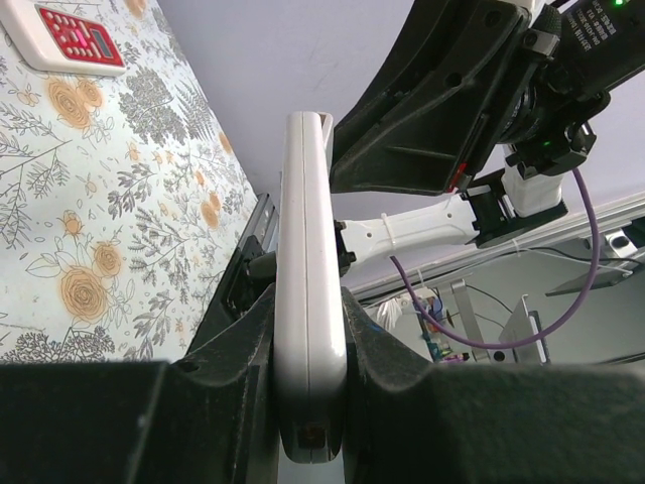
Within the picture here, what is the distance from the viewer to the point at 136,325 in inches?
12.65

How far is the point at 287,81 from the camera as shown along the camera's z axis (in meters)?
0.715

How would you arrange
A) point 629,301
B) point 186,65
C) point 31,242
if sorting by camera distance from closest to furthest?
point 31,242
point 186,65
point 629,301

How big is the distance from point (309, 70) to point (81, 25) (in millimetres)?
418

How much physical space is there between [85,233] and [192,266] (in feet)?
0.488

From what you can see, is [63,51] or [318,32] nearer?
[63,51]

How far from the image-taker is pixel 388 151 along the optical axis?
203 millimetres

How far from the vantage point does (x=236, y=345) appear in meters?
0.090

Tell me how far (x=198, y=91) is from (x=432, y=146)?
0.544 metres

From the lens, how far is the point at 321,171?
5.36 inches

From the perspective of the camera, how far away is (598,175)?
76.6cm

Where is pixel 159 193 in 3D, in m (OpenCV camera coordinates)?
(-0.168, -0.057, 0.427)

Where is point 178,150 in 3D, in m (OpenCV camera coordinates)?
(-0.175, -0.122, 0.507)

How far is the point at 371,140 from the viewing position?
0.636 ft

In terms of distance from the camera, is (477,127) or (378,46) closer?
(477,127)

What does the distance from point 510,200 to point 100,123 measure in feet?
1.601

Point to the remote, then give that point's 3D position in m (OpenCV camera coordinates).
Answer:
[305, 252], at (-0.002, 0.002, 0.106)

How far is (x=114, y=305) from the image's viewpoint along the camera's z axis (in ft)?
1.002
